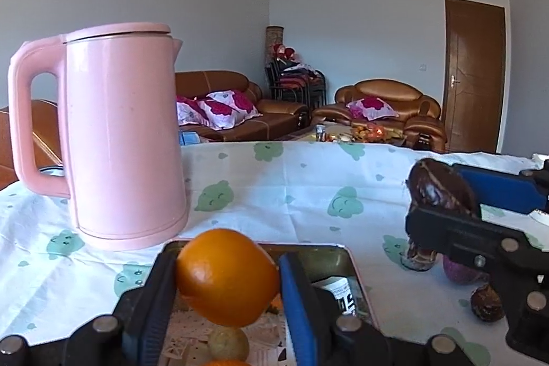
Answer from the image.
**Which way should a wrist camera swing, left or right, to re-center its view from the orange at 229,280 to the pink kettle at 120,182?**
left

**From the camera's angle, does the pink kettle at 120,182 head right if it's pushed at the orange at 229,280?**
yes

**When sorting by increasing size, is it an error if the orange at 229,280 comes earlier than the pink kettle at 120,182?**
no

**Scanning this photo from top to bottom, which do you reach first, the orange at 229,280 or the pink kettle at 120,182?**
the pink kettle

**In pixel coordinates with the origin at the top-left and y increasing downward, which has the smaller y value: the pink kettle at 120,182 or the orange at 229,280?**
the pink kettle

